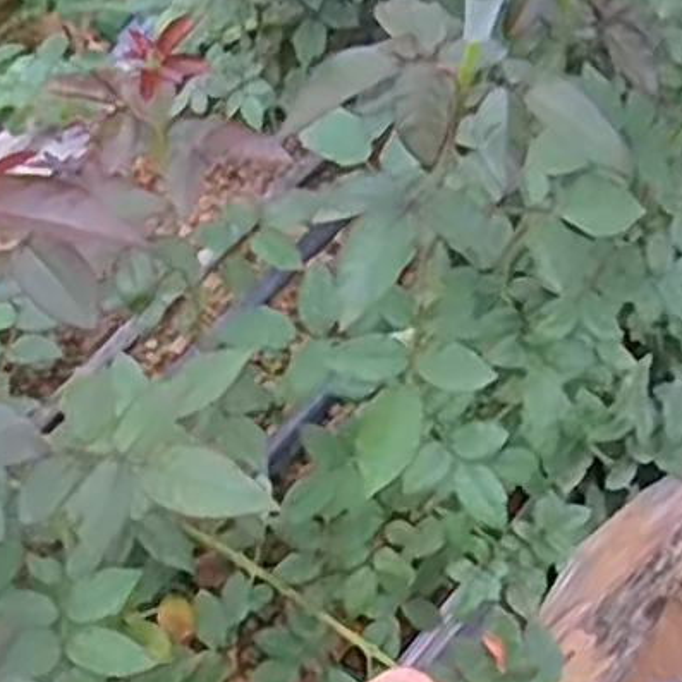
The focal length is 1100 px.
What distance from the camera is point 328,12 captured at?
1139 mm

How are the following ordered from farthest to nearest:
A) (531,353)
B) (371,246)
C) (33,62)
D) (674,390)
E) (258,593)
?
(33,62), (674,390), (258,593), (531,353), (371,246)

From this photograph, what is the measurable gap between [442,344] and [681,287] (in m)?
0.387

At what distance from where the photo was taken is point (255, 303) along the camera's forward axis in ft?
2.378

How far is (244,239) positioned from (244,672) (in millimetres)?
460

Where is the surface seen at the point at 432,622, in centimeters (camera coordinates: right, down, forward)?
(8.7, 27.0, 103.8)

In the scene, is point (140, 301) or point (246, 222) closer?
point (140, 301)

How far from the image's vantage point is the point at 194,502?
460mm

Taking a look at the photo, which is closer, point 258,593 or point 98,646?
point 98,646

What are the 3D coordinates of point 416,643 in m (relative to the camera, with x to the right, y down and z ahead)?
(0.073, 0.293, 1.049)

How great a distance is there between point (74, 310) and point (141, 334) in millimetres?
353

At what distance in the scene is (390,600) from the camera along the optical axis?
3.365 ft

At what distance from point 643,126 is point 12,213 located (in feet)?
1.549

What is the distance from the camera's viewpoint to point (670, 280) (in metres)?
0.908

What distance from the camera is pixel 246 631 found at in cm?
99.8

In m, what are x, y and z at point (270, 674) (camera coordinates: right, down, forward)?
(-0.065, 0.307, 0.994)

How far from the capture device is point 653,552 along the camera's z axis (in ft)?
4.123

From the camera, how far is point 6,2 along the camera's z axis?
1.912 m

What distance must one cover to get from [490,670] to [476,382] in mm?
456

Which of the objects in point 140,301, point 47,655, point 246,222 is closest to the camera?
point 47,655

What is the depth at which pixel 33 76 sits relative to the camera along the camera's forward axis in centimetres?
134.5

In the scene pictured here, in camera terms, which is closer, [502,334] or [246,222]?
[246,222]

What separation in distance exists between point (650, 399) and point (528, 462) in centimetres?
31.1
